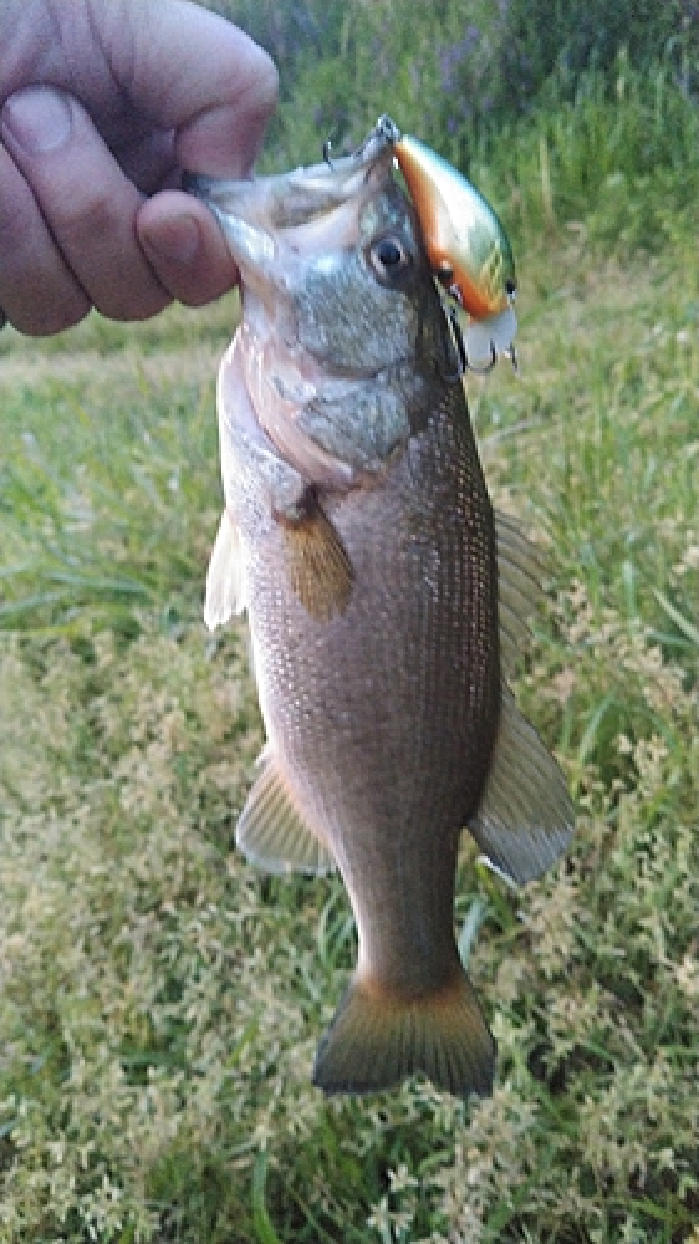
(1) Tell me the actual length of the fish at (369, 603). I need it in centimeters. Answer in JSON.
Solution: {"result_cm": 26.5}
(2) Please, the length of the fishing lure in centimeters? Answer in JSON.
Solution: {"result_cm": 7.0}
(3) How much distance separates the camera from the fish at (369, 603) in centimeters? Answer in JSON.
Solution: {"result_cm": 54.3}
